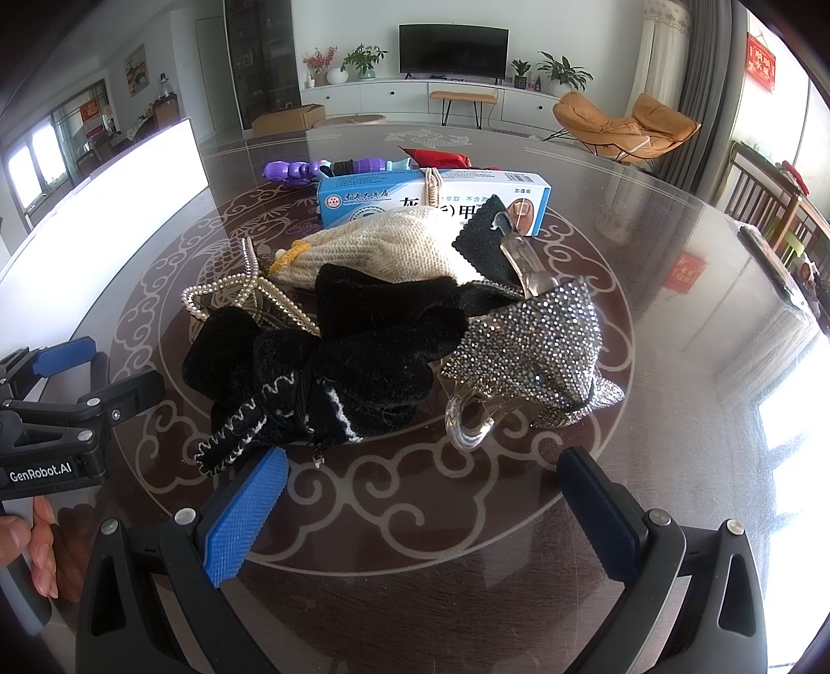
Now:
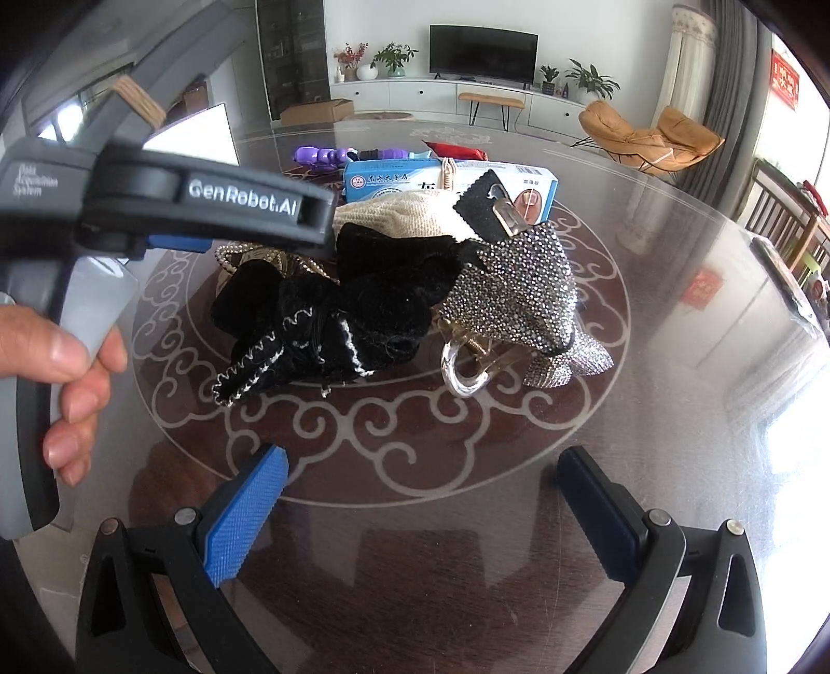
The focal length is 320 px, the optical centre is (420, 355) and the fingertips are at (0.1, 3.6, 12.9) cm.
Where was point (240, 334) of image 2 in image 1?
[218, 395]
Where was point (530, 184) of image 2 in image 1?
[521, 193]
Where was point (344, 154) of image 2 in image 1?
[317, 168]
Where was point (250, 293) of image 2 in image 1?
[223, 349]
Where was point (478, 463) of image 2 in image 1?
[489, 518]
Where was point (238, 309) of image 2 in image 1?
[211, 370]
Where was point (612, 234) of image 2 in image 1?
[591, 224]
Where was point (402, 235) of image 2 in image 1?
[393, 271]
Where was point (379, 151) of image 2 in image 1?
[354, 162]
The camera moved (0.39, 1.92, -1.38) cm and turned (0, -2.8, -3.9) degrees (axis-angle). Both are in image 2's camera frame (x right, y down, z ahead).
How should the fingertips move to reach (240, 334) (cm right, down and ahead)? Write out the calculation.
Match in image 1: (218, 395)
Lens distortion: too large to triangulate
Estimated depth ≈ 12.3 cm
Right of the camera ≈ -7.8 cm
Down from the camera ≈ -1.0 cm
From the fingertips = (right, down, depth) - fingertips = (-7.8, -1.0, 12.3) - (0.1, 3.6, 12.9) = (-7.9, -4.6, -0.6) cm
Would closing now pinch that exact spot? no
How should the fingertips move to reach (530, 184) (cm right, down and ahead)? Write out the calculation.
Match in image 1: (521, 193)
Lens distortion: too large to triangulate
Estimated depth ≈ 18.2 cm
Right of the camera ≈ 7.3 cm
Down from the camera ≈ -11.5 cm
From the fingertips = (right, down, depth) - fingertips = (7.3, -11.5, 18.2) - (0.1, 3.6, 12.9) = (7.2, -15.1, 5.3) cm
Would closing now pinch that exact spot? no
